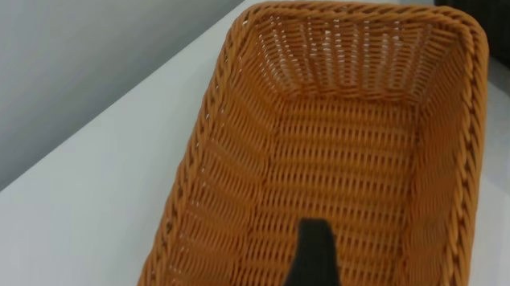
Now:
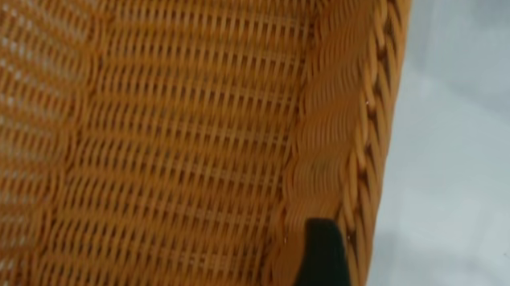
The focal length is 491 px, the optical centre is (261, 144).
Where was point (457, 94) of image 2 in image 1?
out of view
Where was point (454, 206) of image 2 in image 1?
out of view
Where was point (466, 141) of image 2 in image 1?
out of view
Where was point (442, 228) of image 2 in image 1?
out of view
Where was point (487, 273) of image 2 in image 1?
out of view
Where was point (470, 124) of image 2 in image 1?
out of view
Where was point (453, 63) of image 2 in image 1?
out of view
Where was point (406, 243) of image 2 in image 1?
out of view
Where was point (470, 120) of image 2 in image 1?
out of view
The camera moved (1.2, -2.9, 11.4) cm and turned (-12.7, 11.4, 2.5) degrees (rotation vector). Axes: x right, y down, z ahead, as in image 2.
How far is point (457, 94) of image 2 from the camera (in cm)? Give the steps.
Same point in image 1: out of view, so can't triangulate
Depth by eye ≈ 27.4 cm
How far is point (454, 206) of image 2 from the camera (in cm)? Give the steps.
Same point in image 1: out of view, so can't triangulate
Depth by eye ≈ 26.1 cm
